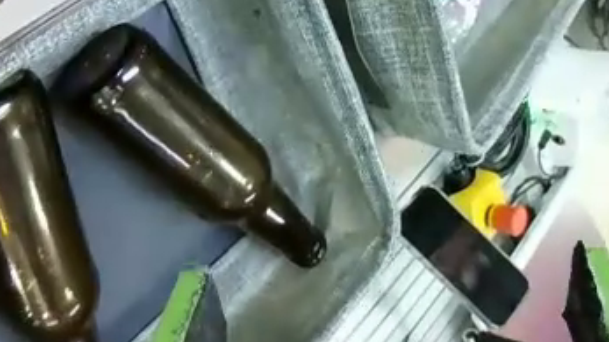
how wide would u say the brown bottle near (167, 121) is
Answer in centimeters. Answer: 4.7
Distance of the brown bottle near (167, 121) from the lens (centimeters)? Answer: 30.5
